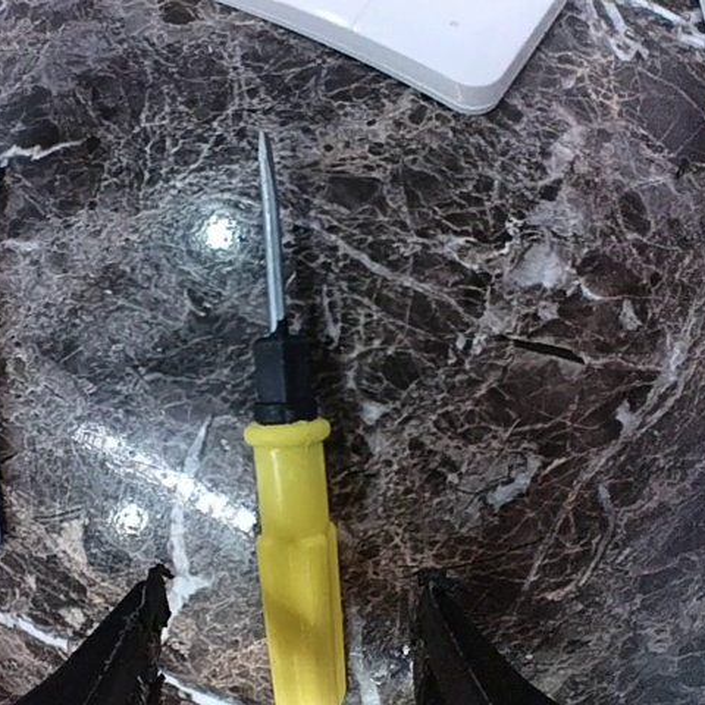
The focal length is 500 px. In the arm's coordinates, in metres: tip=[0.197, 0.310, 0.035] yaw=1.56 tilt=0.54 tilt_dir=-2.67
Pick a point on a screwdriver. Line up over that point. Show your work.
Screwdriver: at (297, 544)
Going straight down, the gripper lands at: (297, 592)
Offset right in the image ≈ 0.000 m
Offset up in the image ≈ 0.011 m
Image right, in the arm's axes = (cos(yaw), sin(yaw)) = (cos(1.56), sin(1.56)) = (0.011, 1.000)
Image up, in the arm's axes = (-sin(yaw), cos(yaw)) = (-1.000, 0.011)
Move = offset right · image right + offset up · image up = 0.000 · (0.011, 1.000) + 0.011 · (-1.000, 0.011) = (-0.011, 0.000) m
Goal = tip + move = (0.197, 0.310) + (-0.011, 0.000) = (0.186, 0.310) m
Distance to move = √((-0.011)² + 0.000²) = 0.011 m
Already lined up (within 0.02 m)? 0.011 < 0.02, so yes
